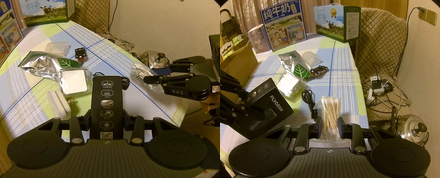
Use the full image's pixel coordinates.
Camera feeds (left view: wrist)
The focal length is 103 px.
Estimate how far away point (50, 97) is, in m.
0.18
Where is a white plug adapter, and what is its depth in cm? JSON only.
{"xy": [59, 104], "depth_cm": 17.1}
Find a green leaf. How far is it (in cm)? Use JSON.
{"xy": [41, 65], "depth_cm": 23.8}
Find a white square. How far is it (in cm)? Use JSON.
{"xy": [75, 82], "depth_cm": 22.4}
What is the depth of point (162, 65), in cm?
55.9
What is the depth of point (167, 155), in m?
0.04
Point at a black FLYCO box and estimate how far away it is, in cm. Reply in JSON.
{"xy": [107, 101], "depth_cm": 13.1}
